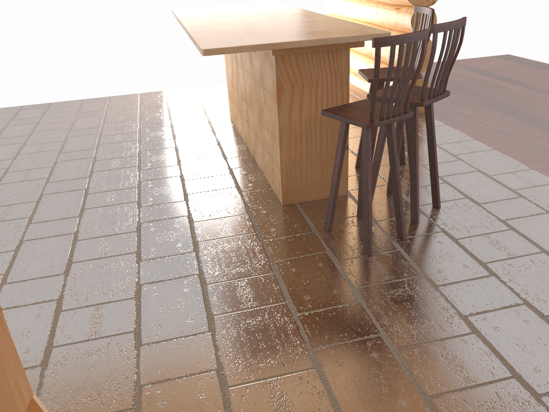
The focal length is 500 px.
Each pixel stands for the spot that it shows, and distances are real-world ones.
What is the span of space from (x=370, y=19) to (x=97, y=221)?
4353 mm

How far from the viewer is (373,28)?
3306mm

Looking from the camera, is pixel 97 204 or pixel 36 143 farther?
pixel 36 143

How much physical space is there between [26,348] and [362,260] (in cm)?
193

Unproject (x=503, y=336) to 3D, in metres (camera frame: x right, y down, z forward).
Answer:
(1.11, 0.63, 2.42)

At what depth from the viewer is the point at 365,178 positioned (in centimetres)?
300

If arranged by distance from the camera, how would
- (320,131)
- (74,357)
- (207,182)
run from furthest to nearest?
(207,182)
(320,131)
(74,357)

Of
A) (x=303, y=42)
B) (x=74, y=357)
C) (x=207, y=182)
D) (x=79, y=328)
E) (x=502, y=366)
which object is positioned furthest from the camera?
(x=207, y=182)

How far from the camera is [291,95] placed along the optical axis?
3.48m

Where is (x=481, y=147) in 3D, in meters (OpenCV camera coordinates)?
(1.97, -0.56, 4.72)

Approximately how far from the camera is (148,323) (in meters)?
2.66

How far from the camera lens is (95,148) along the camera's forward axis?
529cm

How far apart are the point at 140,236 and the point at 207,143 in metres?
1.94

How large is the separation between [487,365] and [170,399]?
143cm

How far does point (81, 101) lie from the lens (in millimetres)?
7223

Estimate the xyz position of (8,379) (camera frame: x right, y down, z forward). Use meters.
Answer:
(-0.38, 0.25, 0.70)

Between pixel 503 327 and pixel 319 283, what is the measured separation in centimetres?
98

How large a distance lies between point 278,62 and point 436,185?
1.42m

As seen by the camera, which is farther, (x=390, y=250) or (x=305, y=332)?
(x=390, y=250)

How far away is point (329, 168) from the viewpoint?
3798 mm

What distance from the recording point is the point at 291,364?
2333 millimetres

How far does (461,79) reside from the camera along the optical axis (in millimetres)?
7177
